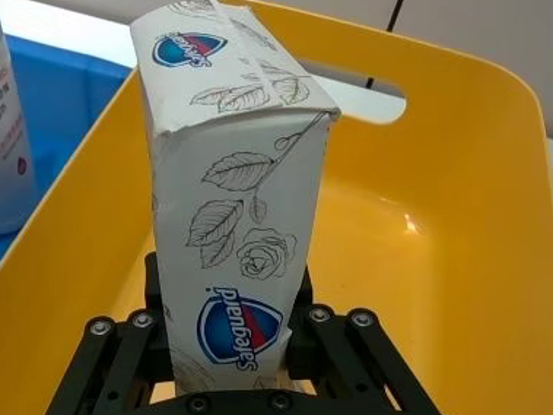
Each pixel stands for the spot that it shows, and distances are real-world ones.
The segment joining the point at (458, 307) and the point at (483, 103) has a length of 0.102 m.
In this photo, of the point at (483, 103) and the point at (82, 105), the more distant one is the point at (82, 105).
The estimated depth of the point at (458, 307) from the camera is 0.295 m.
